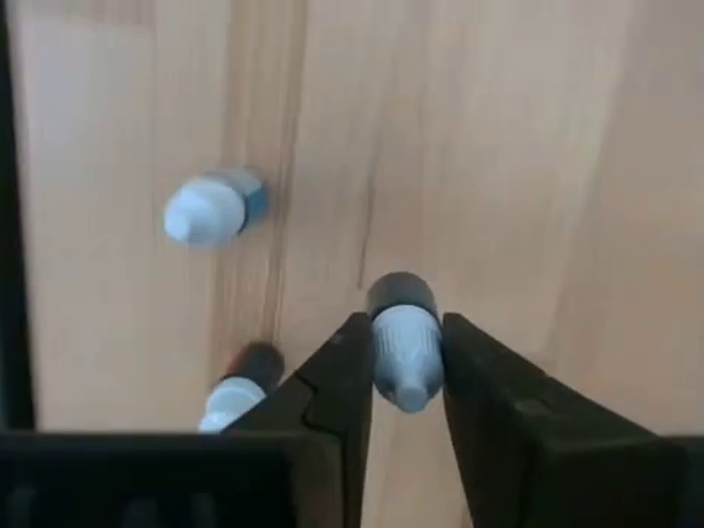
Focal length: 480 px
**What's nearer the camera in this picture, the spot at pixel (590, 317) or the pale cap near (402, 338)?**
the pale cap near (402, 338)

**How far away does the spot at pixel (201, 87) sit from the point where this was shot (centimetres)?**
15cm

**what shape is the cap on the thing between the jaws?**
Tapered, with a narrow tip

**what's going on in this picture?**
A black gripper has a small white-capped bottle between its jaws above a light wooden surface, with two similar bottles off to the left.

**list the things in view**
Three small bottles with pale caps, a wooden surface and a black gripper.

